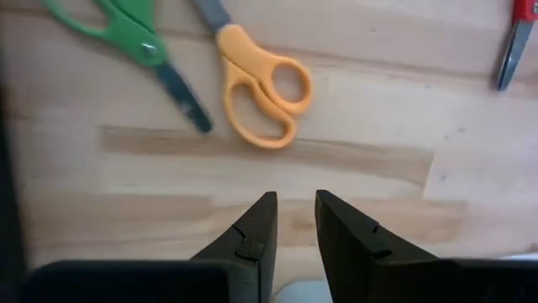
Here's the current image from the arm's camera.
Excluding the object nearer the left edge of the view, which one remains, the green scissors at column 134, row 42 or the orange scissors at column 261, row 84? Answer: the orange scissors
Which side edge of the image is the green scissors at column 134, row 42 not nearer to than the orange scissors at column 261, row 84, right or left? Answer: right
